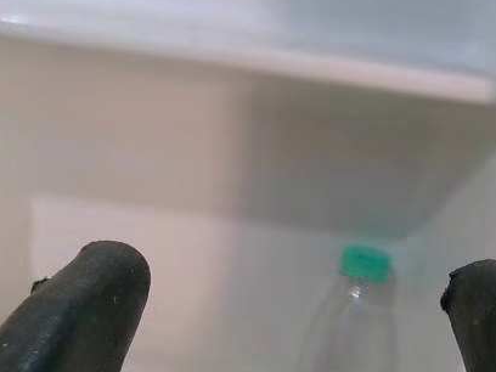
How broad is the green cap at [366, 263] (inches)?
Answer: about 0.7 in
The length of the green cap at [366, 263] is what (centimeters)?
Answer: about 2.9 cm
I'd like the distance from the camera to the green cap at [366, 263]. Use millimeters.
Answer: about 290 mm
